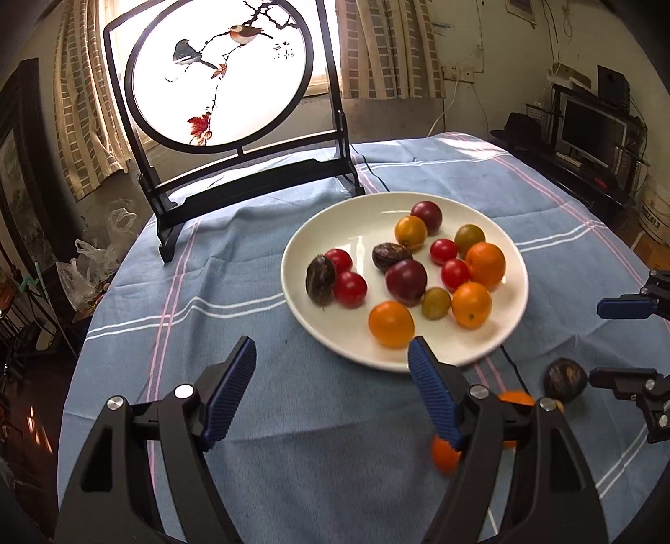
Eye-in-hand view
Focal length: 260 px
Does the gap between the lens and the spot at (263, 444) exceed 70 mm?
yes
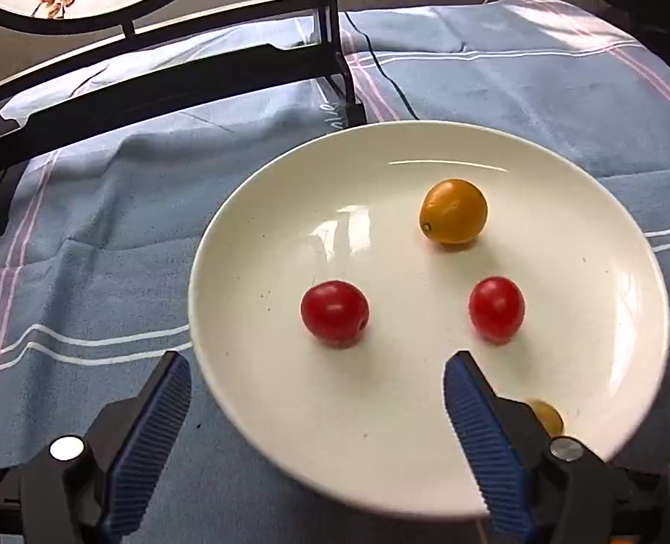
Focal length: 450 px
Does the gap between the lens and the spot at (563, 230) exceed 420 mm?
no
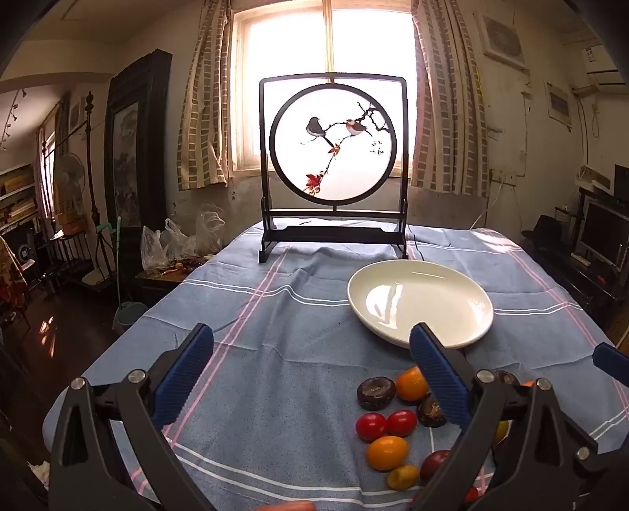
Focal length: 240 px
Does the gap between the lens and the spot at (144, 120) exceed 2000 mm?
no
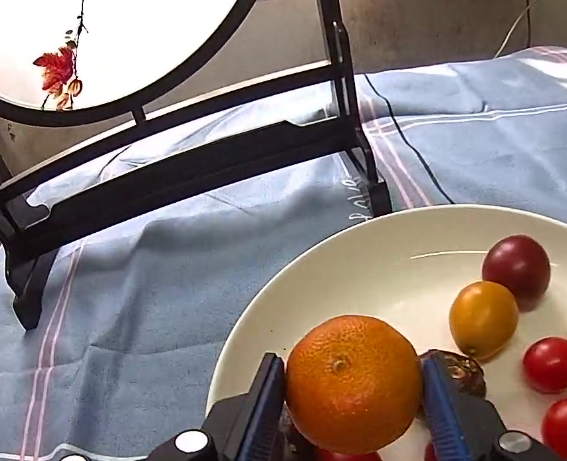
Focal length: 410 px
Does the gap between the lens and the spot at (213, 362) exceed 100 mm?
yes
